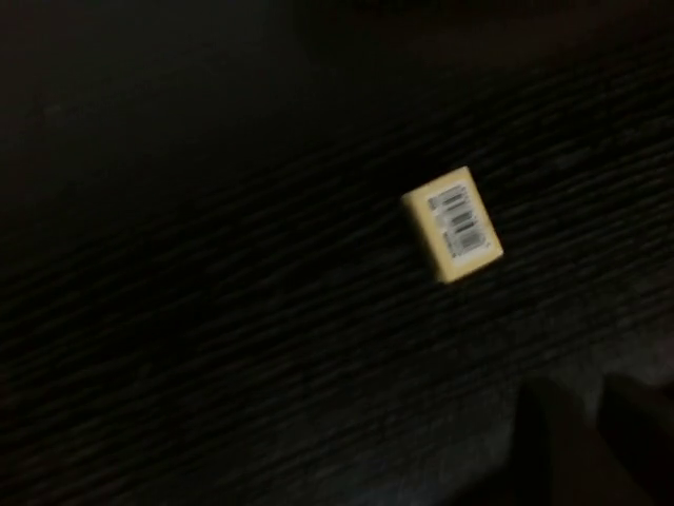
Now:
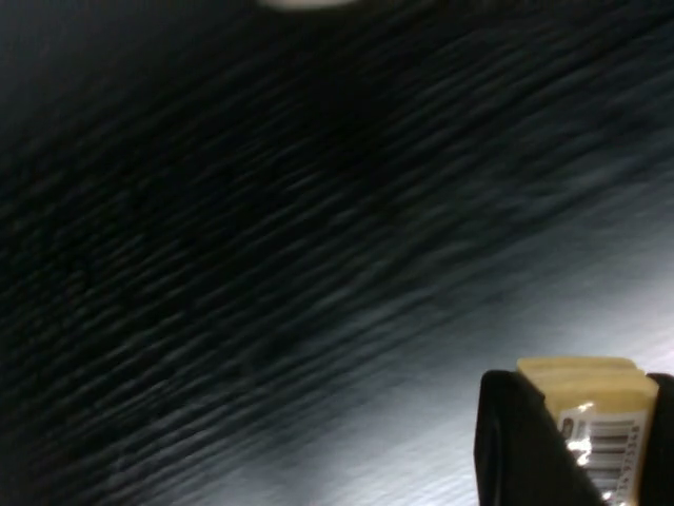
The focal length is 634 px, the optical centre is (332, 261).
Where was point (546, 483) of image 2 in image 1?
on the gripper
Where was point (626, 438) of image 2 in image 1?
moved
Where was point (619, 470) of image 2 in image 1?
moved
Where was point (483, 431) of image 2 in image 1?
on the gripper
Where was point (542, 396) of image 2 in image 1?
on the gripper
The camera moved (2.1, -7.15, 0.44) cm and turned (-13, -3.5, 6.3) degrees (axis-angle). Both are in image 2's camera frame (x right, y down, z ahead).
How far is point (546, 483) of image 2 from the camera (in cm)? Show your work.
Match in image 1: it moves with the camera, so can't triangulate
Estimated depth ~ 7.8 cm
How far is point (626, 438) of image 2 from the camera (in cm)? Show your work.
Match in image 1: it moved, so can't triangulate
Estimated depth ~ 10.8 cm
